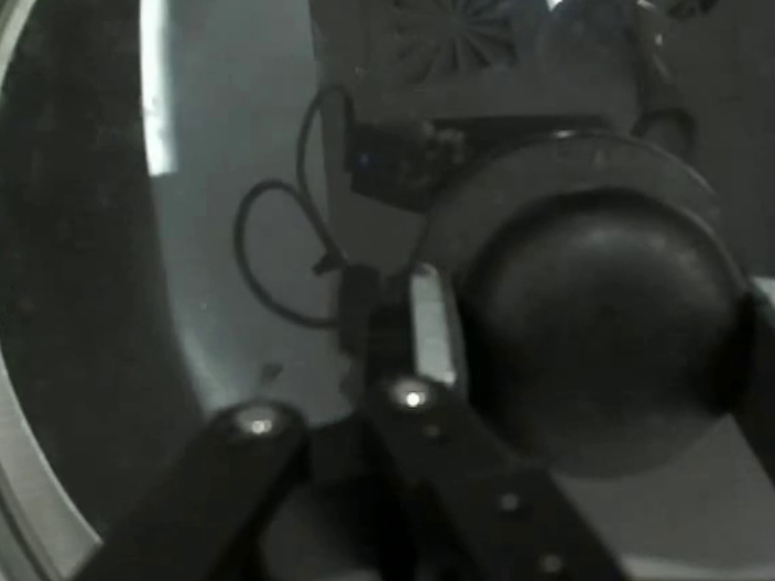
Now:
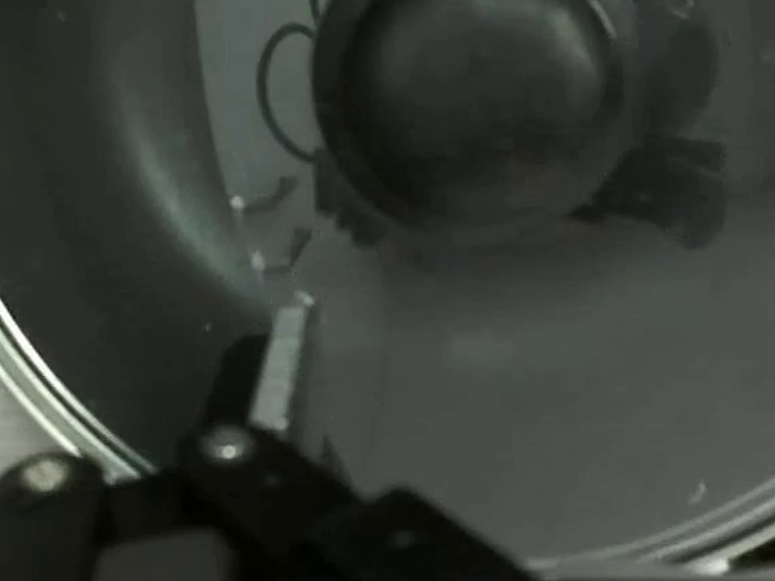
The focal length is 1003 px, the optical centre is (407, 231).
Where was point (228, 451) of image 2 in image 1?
on the gripper
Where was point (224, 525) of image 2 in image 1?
on the gripper
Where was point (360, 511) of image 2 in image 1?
on the gripper
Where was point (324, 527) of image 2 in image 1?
on the gripper
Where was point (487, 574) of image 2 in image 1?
on the gripper
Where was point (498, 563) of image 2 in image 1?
on the gripper
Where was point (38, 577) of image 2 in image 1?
on the gripper
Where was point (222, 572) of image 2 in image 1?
on the gripper
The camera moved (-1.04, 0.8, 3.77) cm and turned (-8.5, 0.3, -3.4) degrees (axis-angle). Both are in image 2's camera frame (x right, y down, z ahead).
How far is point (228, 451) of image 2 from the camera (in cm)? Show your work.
Match in image 1: it moves with the camera, so can't triangulate
Depth ≈ 11.3 cm
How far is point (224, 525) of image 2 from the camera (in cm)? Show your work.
Match in image 1: it moves with the camera, so can't triangulate
Depth ≈ 10.7 cm
